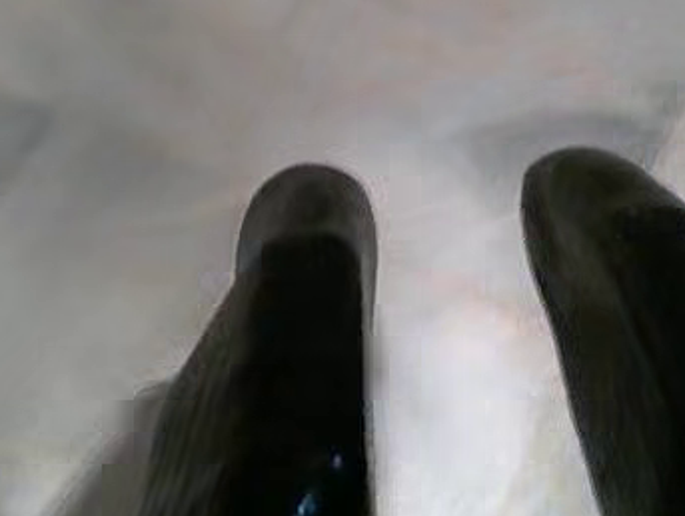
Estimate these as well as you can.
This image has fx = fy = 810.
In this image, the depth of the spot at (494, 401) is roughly 622 mm.
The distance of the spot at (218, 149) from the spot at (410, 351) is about 215 mm.
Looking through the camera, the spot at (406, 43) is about 615 mm away.
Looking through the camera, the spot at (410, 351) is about 622 mm away.
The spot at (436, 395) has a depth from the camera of 623 mm.
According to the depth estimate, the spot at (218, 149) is 620 mm from the camera.
